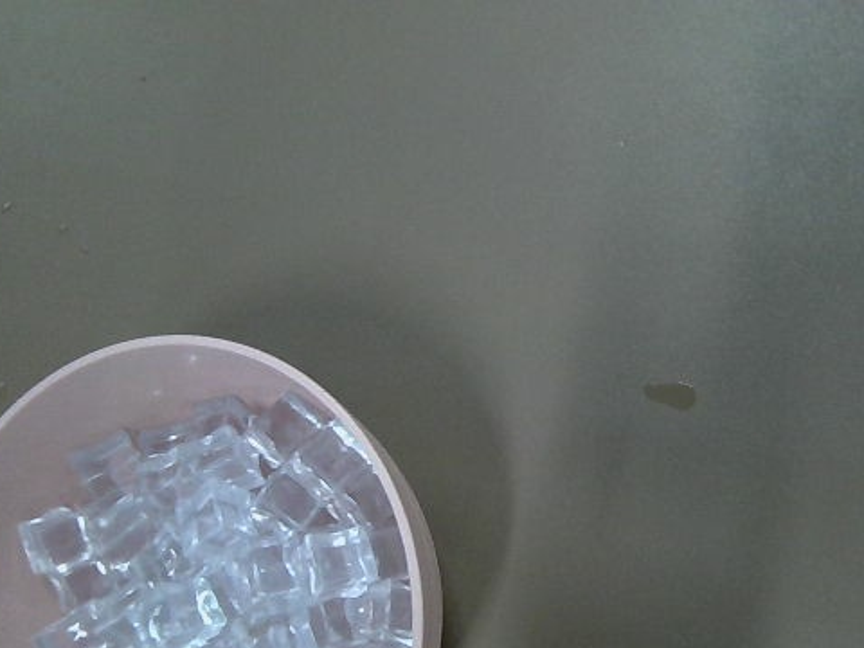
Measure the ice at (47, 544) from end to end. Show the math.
Physical size ≈ 2.5 cm
Edges: (25, 554), (84, 530)
Apparent size = sqrt((84 - 25)^2 + (554 - 530)^2) = 64 px
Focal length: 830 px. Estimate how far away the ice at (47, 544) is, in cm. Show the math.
Depth = focal length * physical size / apparent size = 830 * 2.5 / 64 = 32.4 cm
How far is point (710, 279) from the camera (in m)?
0.352
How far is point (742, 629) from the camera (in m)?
0.331
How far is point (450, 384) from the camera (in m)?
0.373
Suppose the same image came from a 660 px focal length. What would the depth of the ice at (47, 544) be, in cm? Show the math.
Depth = focal length * physical size / apparent size = 660 * 2.5 / 64 = 25.8 cm
